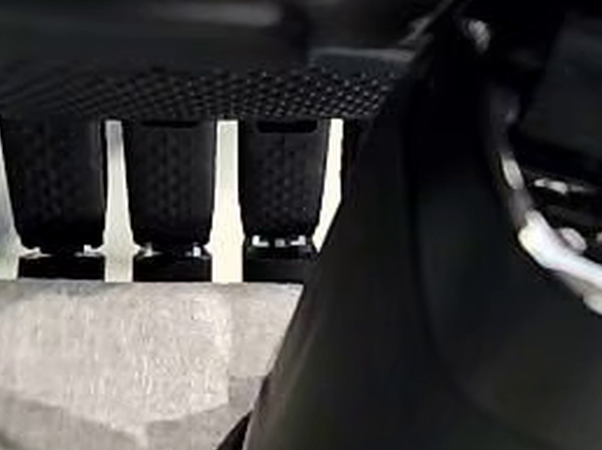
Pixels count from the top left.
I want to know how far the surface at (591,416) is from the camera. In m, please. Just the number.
0.068
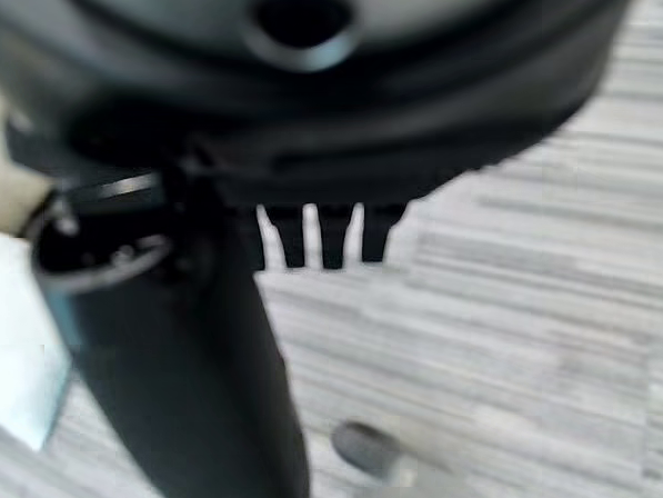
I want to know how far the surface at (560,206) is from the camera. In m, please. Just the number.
0.638
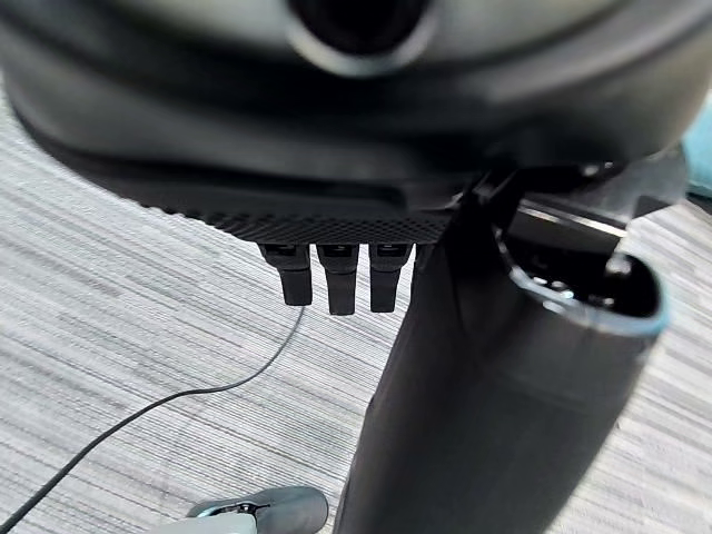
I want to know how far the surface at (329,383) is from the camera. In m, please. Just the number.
0.614
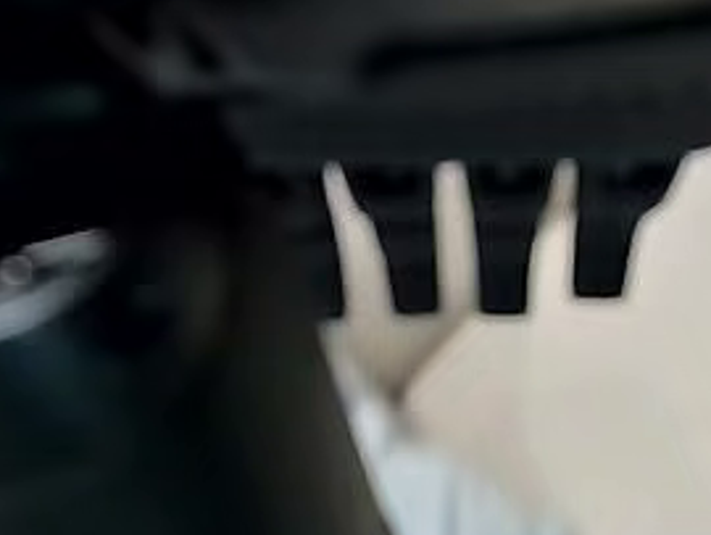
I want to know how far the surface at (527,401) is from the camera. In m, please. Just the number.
0.458
